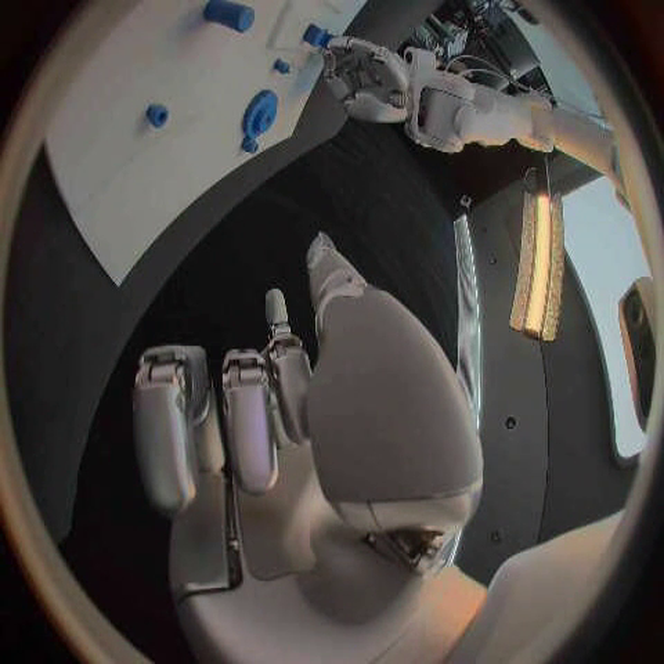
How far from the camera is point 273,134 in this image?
0.268 meters

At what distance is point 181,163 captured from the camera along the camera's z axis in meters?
0.142

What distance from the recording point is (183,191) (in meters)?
0.174

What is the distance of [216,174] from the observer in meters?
0.216
